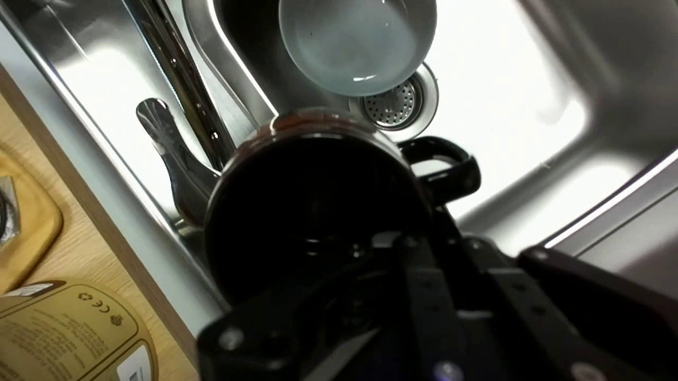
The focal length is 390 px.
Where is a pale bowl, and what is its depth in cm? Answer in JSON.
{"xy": [358, 43], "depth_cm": 48.7}
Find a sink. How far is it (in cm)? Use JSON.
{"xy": [509, 95], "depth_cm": 49.7}
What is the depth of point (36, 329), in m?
0.302
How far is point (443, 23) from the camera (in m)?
0.492
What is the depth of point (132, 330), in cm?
38.2
